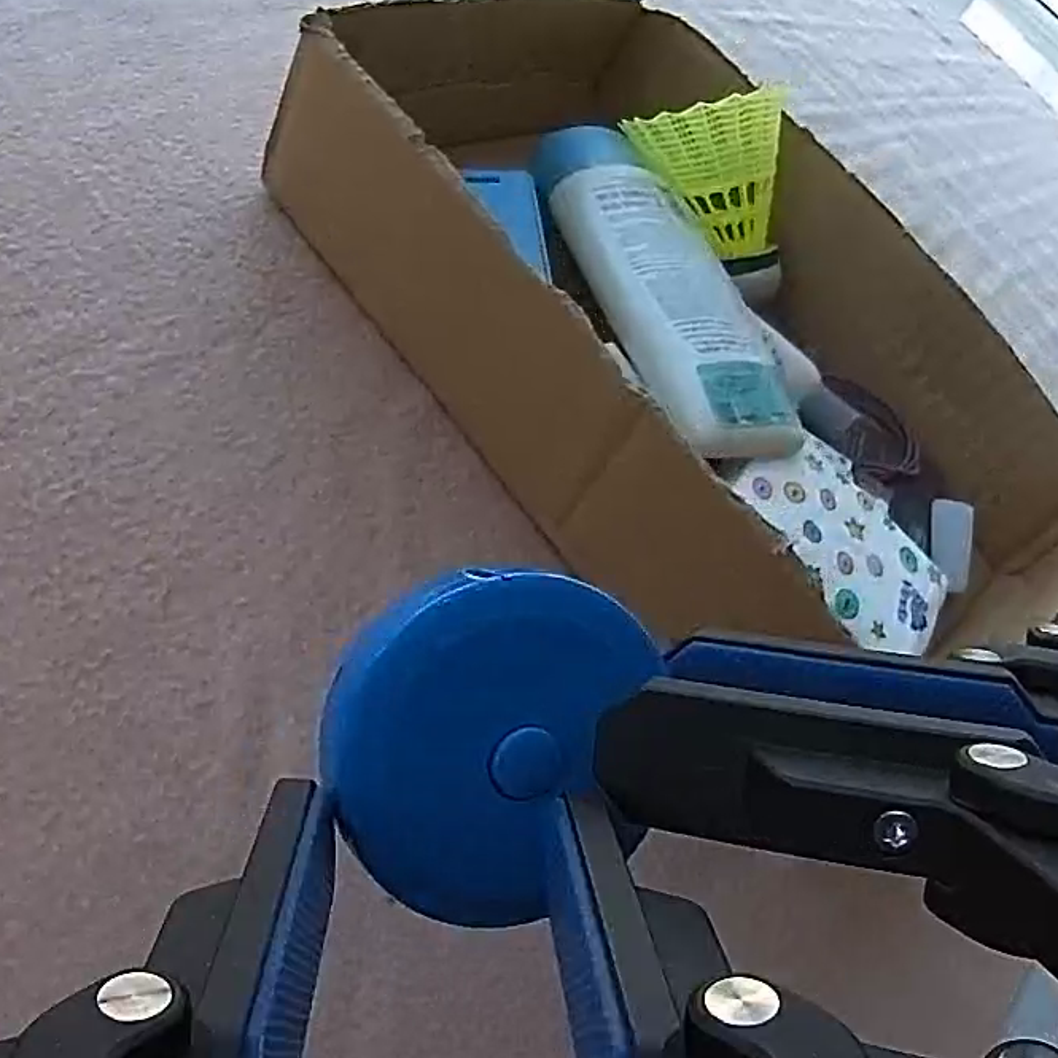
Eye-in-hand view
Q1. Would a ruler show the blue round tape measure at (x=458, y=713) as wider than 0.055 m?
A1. no

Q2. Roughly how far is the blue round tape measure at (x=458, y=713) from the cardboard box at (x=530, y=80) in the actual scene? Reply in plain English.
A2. 0.292 m

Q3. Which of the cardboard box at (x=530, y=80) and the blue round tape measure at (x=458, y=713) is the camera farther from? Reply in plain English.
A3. That's the cardboard box.

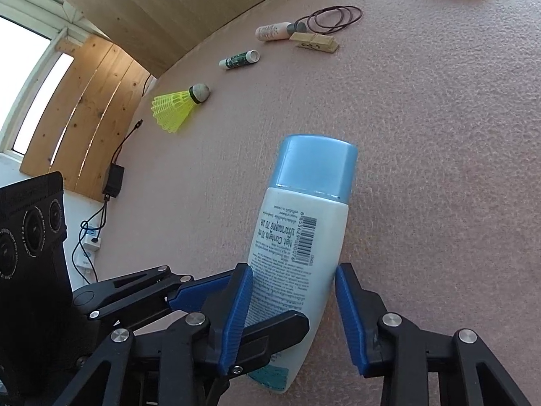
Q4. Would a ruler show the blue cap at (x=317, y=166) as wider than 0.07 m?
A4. no

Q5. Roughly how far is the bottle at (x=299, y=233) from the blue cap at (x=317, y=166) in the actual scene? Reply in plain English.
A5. 0.031 m

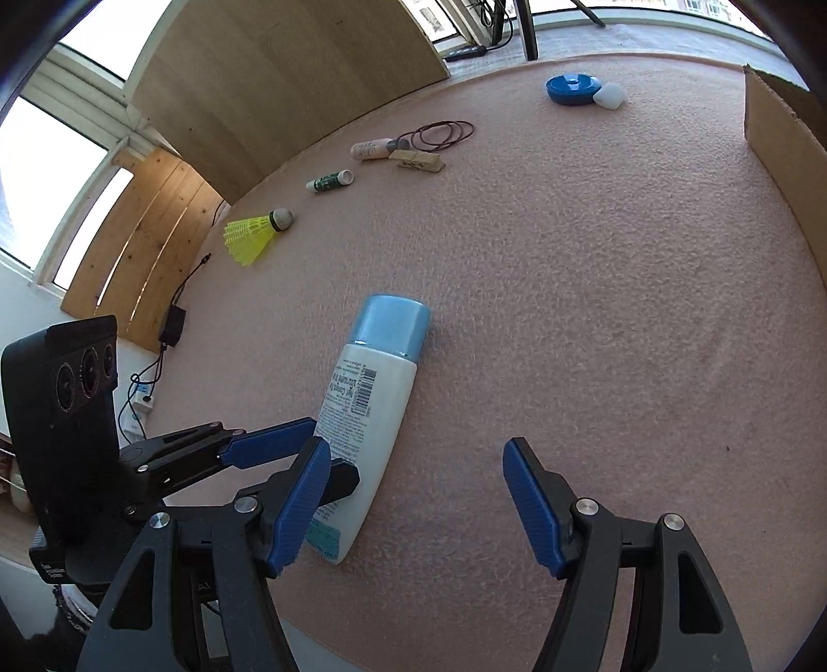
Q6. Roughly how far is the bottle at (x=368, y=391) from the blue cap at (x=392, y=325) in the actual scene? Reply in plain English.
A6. 0.033 m

